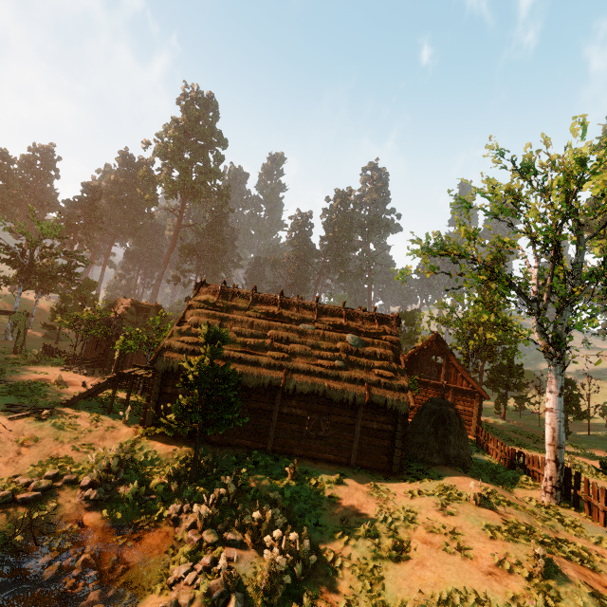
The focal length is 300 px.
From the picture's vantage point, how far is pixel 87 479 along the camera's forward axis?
10492mm

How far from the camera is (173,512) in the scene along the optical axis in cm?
1040

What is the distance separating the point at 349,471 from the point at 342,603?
19.9 feet

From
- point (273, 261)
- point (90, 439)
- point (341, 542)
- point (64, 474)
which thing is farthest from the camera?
point (273, 261)

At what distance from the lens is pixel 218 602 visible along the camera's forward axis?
284 inches

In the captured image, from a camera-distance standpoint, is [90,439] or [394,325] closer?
[90,439]

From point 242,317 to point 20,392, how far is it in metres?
12.5

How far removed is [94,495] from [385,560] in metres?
9.60

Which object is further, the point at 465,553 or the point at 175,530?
the point at 175,530

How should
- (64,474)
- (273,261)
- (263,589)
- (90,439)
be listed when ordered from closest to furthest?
(263,589) < (64,474) < (90,439) < (273,261)

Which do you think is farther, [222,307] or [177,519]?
[222,307]

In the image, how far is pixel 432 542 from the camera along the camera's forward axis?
8.94 metres

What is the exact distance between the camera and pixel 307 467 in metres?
13.5

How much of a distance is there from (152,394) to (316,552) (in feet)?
31.5

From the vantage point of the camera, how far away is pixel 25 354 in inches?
1049

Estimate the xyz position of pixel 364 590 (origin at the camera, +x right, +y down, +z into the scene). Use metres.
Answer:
(1.62, 7.61, 8.05)

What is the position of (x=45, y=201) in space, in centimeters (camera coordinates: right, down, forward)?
(-4939, -1948, 5800)

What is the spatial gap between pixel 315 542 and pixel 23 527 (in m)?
8.67

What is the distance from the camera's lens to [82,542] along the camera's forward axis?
9.10 m

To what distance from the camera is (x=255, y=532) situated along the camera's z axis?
32.4ft

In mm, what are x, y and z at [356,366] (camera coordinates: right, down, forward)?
(2714, 3252, 15648)

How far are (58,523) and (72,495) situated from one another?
1073mm

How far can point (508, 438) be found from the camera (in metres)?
26.0
